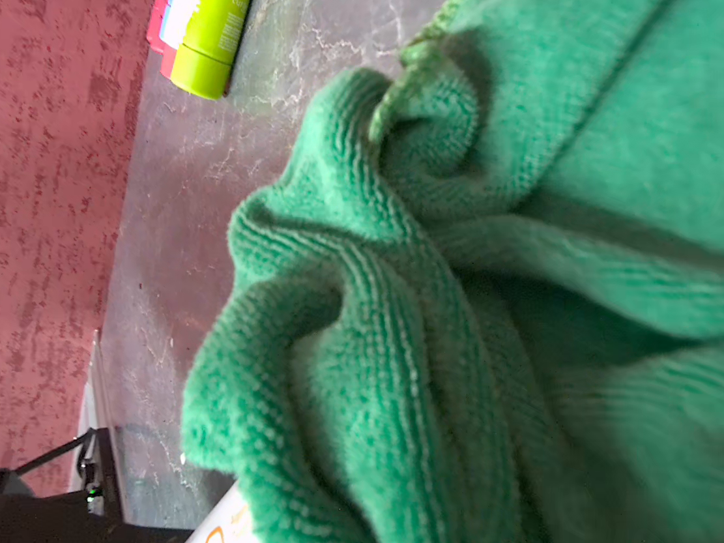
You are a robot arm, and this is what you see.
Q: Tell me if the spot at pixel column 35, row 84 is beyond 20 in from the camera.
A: yes
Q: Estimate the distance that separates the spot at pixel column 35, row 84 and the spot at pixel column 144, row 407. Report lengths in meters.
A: around 0.44 m
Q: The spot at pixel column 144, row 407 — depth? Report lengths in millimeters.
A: around 395 mm
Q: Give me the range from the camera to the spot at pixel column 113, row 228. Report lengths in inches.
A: around 27 in
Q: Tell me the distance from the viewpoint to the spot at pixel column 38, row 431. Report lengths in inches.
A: around 29 in
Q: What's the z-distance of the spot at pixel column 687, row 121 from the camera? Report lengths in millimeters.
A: around 58 mm
